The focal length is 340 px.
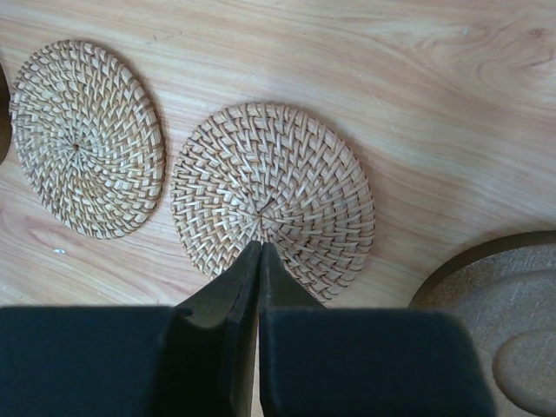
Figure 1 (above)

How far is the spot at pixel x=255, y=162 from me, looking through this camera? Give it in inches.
~5.9 inches
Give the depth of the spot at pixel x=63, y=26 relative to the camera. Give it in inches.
~6.7 inches
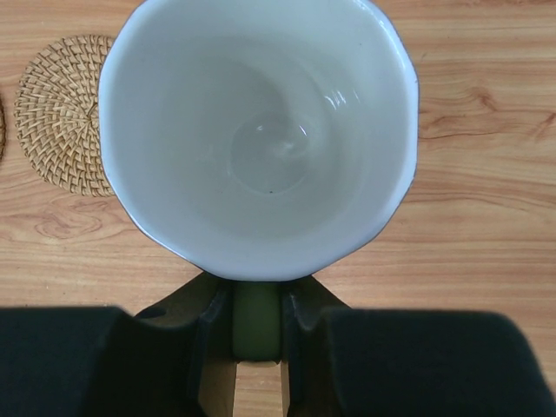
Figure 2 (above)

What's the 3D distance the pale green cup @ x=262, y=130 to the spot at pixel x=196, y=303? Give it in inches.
~2.4 inches
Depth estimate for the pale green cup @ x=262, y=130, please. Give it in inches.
~4.6 inches
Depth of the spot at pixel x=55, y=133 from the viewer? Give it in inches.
~8.2 inches
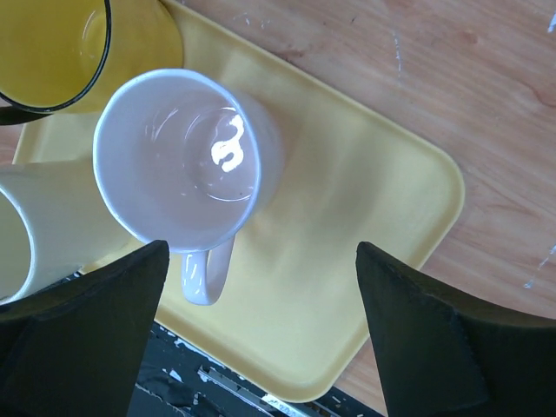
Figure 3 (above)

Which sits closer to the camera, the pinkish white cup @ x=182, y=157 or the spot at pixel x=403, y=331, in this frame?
the spot at pixel x=403, y=331
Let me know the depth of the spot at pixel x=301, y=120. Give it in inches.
~9.1 inches
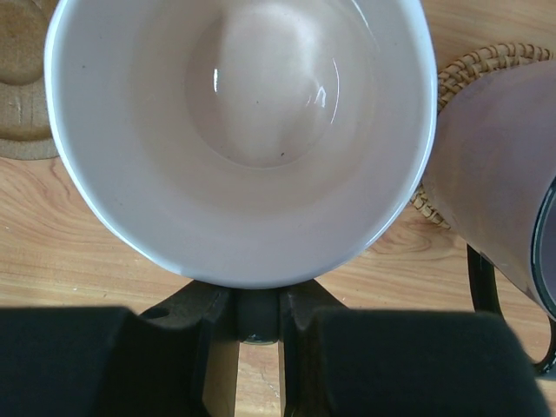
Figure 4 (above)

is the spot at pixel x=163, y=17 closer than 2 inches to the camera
no
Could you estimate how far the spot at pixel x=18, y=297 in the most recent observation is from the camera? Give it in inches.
~7.9 inches
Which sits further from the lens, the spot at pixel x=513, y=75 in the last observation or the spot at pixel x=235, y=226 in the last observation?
the spot at pixel x=513, y=75 in the last observation
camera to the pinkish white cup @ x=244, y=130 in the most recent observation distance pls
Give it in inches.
~6.1 inches
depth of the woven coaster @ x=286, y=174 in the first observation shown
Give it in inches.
~5.7 inches
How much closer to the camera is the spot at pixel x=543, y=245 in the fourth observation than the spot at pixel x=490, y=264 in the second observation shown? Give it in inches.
4.4 inches
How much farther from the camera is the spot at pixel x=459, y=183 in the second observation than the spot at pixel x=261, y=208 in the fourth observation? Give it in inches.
3.6 inches
